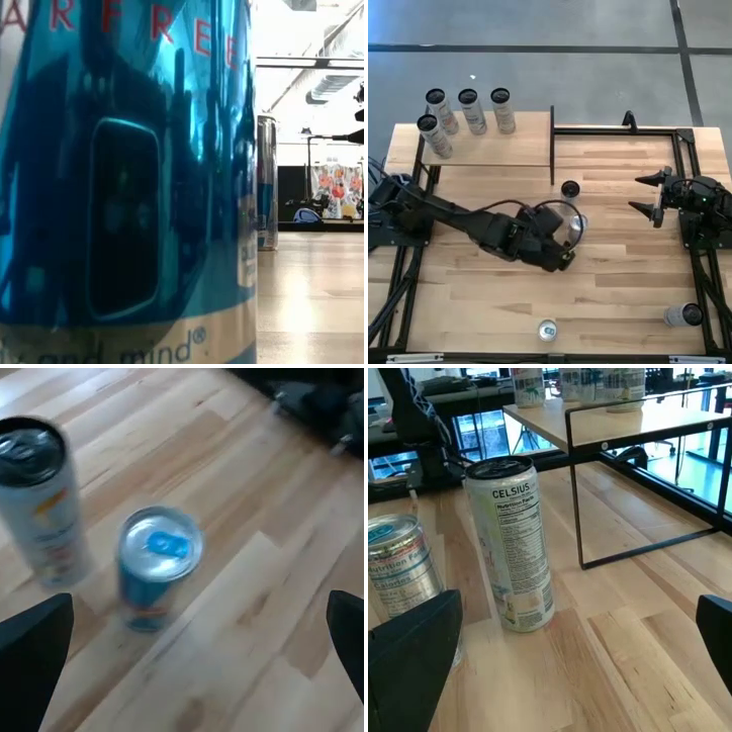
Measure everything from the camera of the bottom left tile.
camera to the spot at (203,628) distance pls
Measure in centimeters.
31.9 cm

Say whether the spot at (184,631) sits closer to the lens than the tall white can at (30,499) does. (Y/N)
N

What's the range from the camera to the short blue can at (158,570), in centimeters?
19.5 cm

